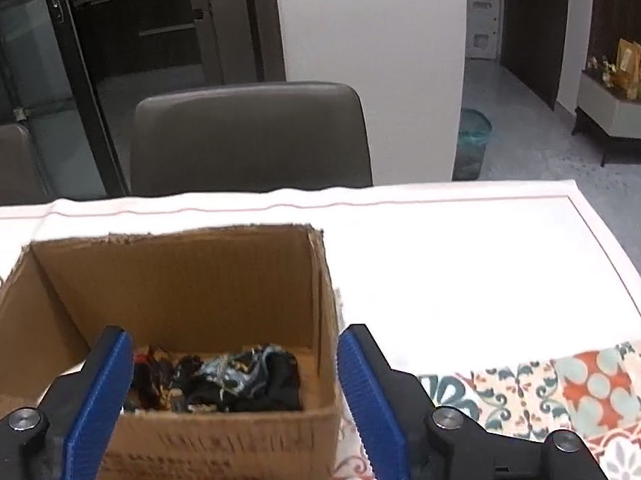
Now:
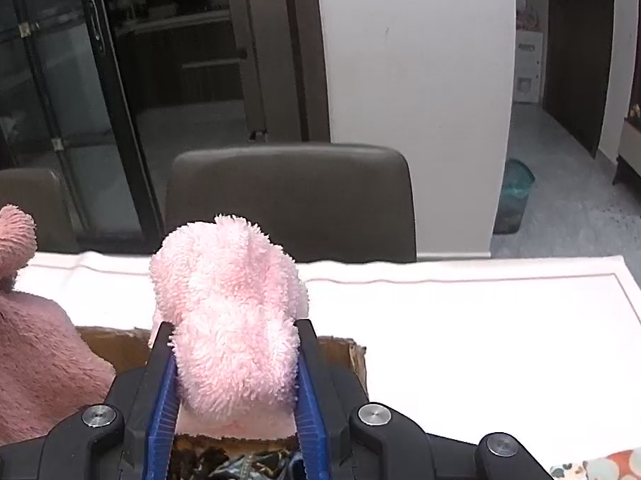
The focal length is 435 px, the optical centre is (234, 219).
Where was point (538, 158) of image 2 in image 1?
[497, 110]
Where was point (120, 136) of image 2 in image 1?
[81, 102]
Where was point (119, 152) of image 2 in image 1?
[81, 117]
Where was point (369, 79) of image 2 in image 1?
[323, 32]
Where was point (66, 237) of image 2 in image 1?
[35, 192]
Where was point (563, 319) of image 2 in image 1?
[518, 234]
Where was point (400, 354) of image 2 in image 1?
[361, 266]
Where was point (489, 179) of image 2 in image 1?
[446, 126]
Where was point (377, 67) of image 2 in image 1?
[331, 20]
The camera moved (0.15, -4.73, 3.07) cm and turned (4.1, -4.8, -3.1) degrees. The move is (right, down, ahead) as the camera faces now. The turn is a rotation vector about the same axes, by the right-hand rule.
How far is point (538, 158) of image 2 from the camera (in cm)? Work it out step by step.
Match in image 1: (497, 110)
Lens distortion: too large to triangulate
Depth ≈ 208.9 cm
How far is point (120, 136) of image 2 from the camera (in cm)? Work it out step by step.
Match in image 1: (81, 102)
Lens distortion: too large to triangulate
Depth ≈ 157.7 cm
